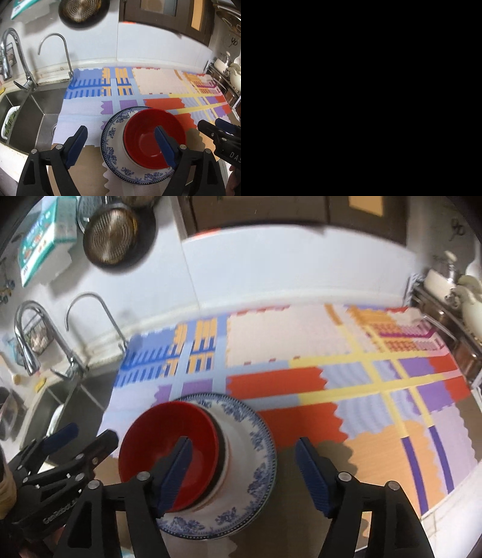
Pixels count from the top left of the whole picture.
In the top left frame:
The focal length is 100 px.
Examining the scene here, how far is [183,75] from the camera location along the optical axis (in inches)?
20.82

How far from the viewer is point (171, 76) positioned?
1.626 feet

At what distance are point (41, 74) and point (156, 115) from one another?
629 mm

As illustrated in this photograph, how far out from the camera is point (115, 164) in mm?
176

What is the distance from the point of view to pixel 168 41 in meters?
0.433

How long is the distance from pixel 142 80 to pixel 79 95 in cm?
28.3

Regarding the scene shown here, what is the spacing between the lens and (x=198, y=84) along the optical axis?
1.593ft

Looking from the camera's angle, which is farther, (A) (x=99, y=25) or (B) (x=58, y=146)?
(A) (x=99, y=25)

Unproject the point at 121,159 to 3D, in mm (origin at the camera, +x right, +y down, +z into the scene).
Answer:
(2, 136, 189)

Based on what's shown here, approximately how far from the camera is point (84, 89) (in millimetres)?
382

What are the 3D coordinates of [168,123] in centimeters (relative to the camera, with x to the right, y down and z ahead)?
(10.2, 5.4, 18.8)

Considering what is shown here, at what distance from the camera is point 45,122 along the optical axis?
470mm

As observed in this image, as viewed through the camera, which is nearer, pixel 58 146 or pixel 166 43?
pixel 58 146

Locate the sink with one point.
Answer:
(27, 118)

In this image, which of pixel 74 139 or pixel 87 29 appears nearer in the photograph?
pixel 74 139

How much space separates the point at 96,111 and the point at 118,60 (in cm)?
31.1

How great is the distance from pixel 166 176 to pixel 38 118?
0.671 metres

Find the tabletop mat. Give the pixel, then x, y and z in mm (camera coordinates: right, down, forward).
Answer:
(84,113), at (-118, 50, 299)

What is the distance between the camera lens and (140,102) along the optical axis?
34.4 cm
